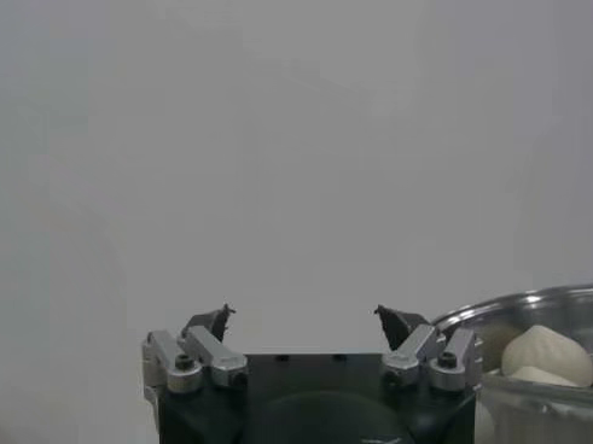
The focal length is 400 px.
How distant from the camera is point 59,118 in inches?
23.23

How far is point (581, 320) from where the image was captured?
41.2 centimetres

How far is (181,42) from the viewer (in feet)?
1.980

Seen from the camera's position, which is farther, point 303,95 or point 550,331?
point 303,95

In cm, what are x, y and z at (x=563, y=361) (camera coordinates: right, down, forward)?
(24.0, 12.5, 36.1)

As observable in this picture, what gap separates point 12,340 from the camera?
23.14 inches

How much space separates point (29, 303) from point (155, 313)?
0.627 feet

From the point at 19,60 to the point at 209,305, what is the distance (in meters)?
0.470

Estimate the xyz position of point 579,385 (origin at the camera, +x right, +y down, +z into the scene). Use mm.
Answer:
(247, 143, 352)

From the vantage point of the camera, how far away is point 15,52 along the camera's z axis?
0.581m

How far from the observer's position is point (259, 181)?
0.620m

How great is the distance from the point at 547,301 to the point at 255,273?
0.384m

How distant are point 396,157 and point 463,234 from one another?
0.165 m

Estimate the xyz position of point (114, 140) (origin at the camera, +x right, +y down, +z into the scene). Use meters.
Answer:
(-0.280, -0.125, 0.599)

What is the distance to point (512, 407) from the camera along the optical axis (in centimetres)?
22.6

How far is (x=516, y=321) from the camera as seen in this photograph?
424 mm

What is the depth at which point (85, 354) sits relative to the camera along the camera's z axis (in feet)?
1.964

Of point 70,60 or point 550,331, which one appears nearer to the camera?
point 550,331

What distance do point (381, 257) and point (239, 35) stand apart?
0.411 meters

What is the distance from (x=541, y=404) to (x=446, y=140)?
0.500 meters
